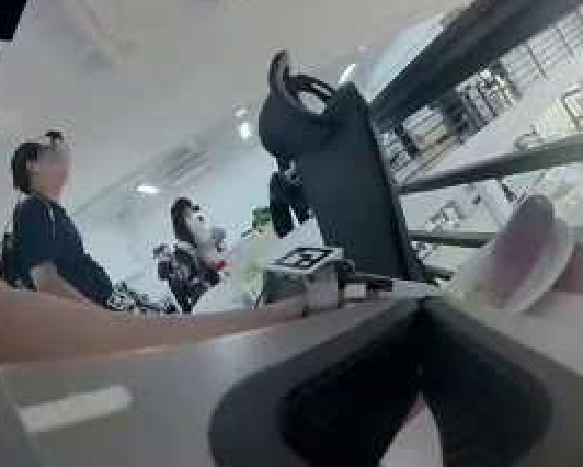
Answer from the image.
1. Tell me how much more distant point x=294, y=277 is than point x=579, y=290. Measure in metres.
Estimated 0.15 m.
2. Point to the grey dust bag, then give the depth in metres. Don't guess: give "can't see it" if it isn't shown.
can't see it
3. Would you say the plate lies more than 0.4 m from where the camera is? Don't guess: give "can't see it" if it isn't shown.
No
4. Estimate how far from the lens point x=277, y=3 is. Measure in metres.
Estimated at 3.89 m.
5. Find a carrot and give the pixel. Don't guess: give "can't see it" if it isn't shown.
can't see it
